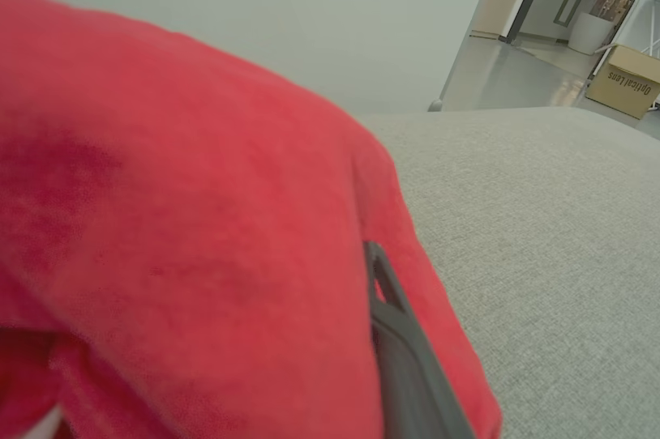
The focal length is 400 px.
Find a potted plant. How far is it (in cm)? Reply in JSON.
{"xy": [593, 28], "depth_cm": 375.4}
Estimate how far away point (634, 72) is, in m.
2.377
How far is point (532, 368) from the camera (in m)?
0.197
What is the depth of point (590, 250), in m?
0.303
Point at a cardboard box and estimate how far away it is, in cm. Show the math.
Pixel: (630, 81)
Opposite edges: (600, 69), (659, 93)
Size in pixels = √((659 - 600)² + (93 - 69)²) = 64 px
Physical size ≈ 36.5 cm
Depth = focal length · physical size / size in pixels = 400 · 36.5 / 64 = 228.1 cm
